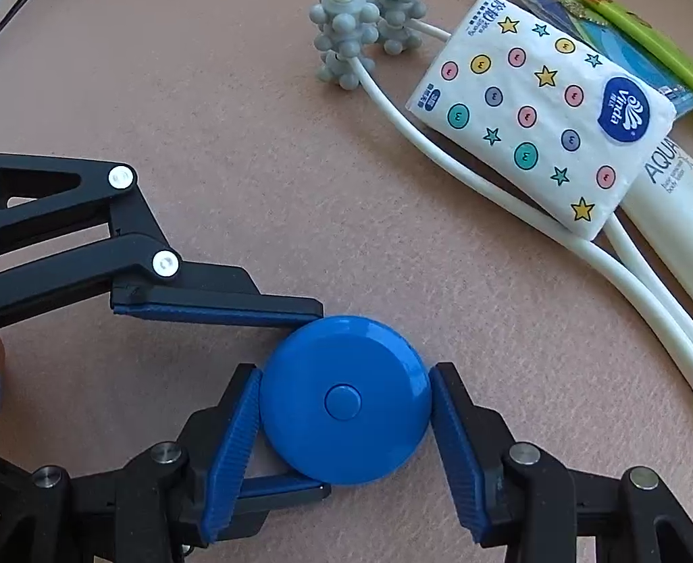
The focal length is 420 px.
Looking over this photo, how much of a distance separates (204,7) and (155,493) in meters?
0.207

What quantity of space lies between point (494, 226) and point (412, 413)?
2.53 inches

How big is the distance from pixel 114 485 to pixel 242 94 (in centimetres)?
14.0

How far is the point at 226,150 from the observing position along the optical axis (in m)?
0.142

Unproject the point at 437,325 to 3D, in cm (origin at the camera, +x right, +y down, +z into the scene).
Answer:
(2.7, 1.3, 12.1)

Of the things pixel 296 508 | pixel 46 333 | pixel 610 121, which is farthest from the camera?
pixel 46 333

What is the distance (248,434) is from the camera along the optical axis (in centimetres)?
9.6

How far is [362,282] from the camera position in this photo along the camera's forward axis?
126mm

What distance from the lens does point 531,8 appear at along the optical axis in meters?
0.131

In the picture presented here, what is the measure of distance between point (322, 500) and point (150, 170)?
0.132 meters

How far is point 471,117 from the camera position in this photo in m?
0.111

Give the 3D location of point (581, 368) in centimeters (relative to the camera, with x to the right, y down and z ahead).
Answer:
(7.3, 2.8, 11.4)

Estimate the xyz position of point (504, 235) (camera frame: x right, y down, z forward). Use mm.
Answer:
(51, -14, 126)

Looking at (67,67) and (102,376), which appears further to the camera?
(67,67)

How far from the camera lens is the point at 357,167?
0.445ft

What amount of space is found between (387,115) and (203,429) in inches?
4.31

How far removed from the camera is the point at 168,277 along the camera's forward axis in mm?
90

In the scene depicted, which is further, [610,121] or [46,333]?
[46,333]

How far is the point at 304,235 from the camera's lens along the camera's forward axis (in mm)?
132

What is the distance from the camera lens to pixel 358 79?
13.8 centimetres

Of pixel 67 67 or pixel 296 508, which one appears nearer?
pixel 296 508

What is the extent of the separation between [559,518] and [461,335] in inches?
2.68

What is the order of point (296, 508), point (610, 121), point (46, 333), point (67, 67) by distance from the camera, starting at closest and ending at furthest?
point (610, 121), point (296, 508), point (46, 333), point (67, 67)
